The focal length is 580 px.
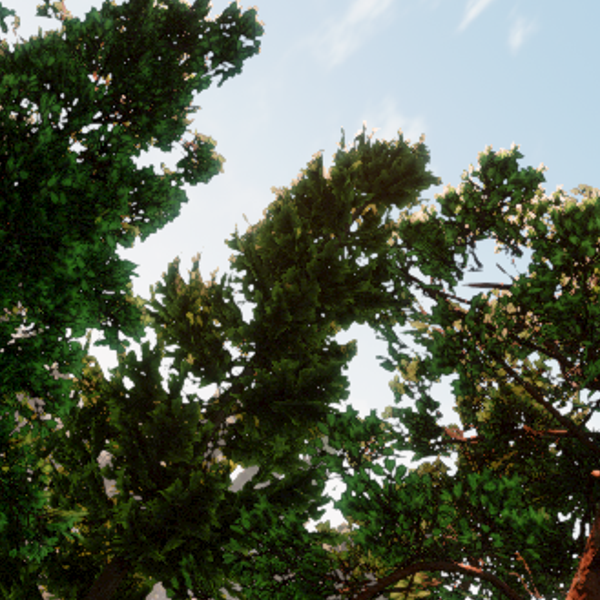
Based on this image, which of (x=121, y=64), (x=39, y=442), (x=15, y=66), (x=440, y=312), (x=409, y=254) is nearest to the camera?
(x=15, y=66)

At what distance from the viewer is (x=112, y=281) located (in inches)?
364

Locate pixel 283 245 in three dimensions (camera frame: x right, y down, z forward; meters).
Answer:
(-0.62, -1.61, 17.34)

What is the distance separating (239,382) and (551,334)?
8.21 m

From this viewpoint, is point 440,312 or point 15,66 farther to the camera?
point 440,312

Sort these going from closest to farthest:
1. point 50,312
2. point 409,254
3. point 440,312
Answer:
point 50,312, point 409,254, point 440,312

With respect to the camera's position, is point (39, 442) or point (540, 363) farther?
point (540, 363)

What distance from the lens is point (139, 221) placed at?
10117 millimetres

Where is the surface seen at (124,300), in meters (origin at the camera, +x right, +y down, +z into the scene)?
(-2.91, 0.00, 9.22)

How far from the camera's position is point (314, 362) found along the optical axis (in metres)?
16.7

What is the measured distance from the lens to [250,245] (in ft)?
59.1

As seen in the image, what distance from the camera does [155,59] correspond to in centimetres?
956

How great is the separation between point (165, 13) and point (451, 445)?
58.4 feet

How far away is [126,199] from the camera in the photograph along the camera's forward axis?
8981 mm

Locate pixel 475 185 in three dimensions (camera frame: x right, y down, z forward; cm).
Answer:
(362, -248, 1342)

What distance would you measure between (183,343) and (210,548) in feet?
18.4

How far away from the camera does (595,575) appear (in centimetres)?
1392

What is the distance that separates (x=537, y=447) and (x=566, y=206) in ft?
33.9

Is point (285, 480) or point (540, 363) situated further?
point (540, 363)

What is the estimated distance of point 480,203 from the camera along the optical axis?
44.9 ft

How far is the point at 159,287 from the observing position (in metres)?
17.4

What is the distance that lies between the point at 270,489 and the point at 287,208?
8.10 meters

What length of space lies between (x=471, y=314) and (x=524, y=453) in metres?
10.1
